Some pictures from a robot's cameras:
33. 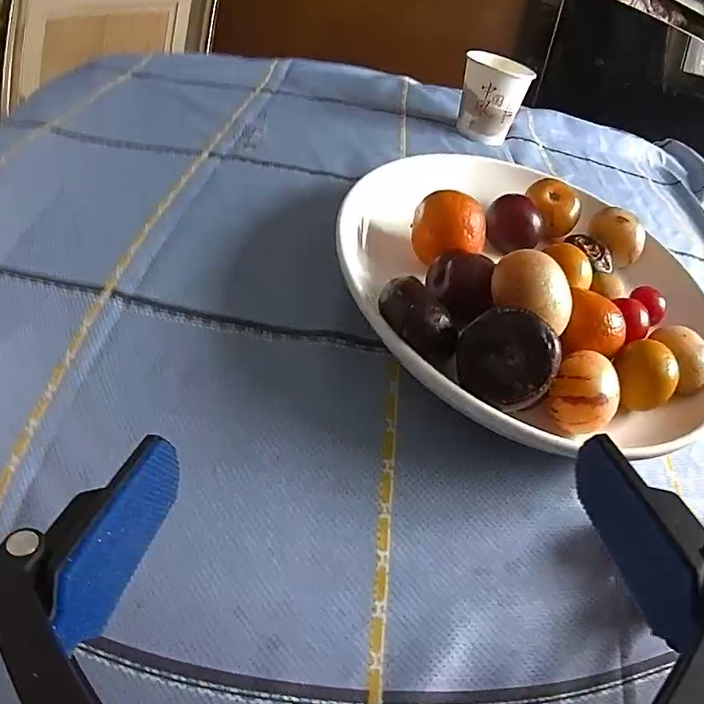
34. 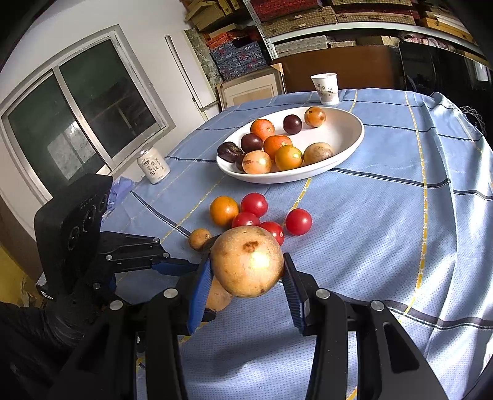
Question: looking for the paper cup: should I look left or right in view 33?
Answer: right

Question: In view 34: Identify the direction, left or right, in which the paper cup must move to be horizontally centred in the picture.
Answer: left

